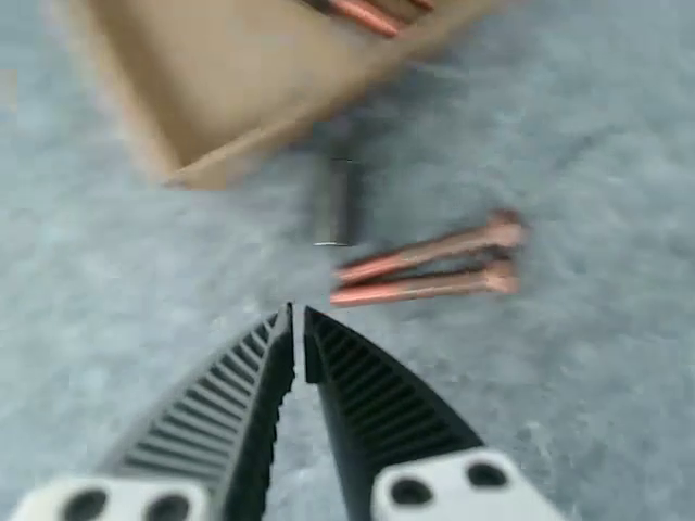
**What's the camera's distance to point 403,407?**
9.3cm

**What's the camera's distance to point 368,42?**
19.7cm

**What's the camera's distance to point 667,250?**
18.2cm

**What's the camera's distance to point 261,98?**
20.5cm

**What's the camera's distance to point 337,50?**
20.0cm

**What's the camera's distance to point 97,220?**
22.0cm

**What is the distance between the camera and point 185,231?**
21.3cm

